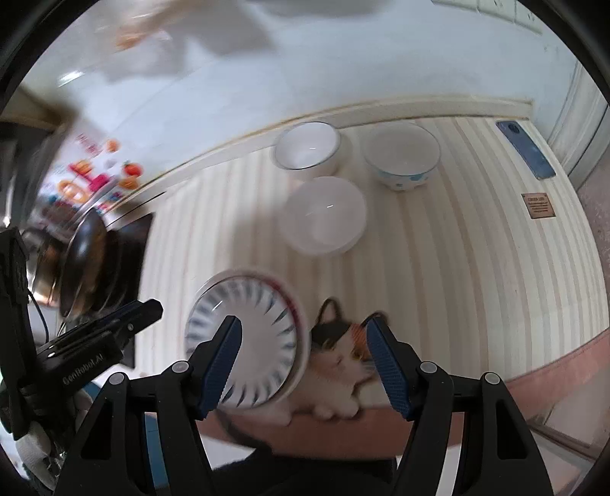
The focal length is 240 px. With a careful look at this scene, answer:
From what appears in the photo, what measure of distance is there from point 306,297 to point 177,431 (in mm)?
290

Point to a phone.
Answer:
(528, 149)

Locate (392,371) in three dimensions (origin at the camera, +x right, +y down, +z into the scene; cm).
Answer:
(3.4, 4.4, 8.0)

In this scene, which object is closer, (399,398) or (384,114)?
(399,398)

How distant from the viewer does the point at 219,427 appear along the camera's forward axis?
0.984ft

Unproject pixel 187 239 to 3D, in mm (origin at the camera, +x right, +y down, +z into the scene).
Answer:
(-241, -42, 448)

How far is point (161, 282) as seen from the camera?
438 mm

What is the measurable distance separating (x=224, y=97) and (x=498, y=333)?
0.58m

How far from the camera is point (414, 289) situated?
0.943 ft

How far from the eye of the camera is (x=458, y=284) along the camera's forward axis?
26.8 centimetres

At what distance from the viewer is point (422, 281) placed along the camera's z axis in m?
0.29

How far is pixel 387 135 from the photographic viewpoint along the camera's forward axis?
306 millimetres

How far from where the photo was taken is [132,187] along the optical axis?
520 millimetres

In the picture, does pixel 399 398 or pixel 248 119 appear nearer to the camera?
pixel 399 398

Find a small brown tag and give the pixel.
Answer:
[538, 206]

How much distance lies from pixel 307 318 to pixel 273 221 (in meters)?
0.17

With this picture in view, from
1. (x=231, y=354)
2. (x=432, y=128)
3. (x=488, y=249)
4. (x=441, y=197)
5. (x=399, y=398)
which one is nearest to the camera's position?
(x=399, y=398)

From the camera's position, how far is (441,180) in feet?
1.05

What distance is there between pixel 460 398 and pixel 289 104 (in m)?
0.47
